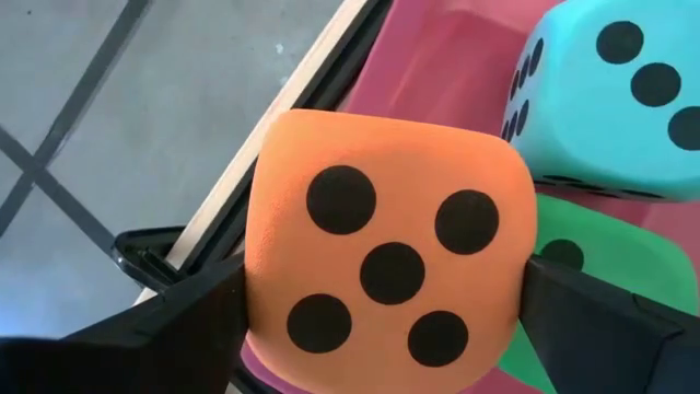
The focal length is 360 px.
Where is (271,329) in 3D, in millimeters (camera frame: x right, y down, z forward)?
(-21, 34, 92)

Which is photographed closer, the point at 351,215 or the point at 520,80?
the point at 351,215

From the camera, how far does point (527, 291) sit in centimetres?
9.5

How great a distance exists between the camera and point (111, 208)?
124.1 centimetres

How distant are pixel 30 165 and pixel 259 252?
5.643 feet

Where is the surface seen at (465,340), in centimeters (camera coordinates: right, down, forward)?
(3.0, 3.8, 9.5)

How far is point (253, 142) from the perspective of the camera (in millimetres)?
256

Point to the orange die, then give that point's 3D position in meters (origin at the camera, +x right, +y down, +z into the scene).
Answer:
[388, 286], at (0.009, 0.022, 0.092)

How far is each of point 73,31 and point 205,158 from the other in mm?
730

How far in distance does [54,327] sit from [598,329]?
5.709ft

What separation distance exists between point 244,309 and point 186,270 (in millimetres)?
180

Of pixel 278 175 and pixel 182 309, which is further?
pixel 278 175

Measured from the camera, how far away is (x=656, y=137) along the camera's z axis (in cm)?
13.7

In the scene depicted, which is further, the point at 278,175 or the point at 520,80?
the point at 520,80

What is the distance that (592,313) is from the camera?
73 millimetres

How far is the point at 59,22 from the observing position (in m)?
1.299

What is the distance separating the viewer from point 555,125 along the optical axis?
0.144 metres

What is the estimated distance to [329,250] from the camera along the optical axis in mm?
90
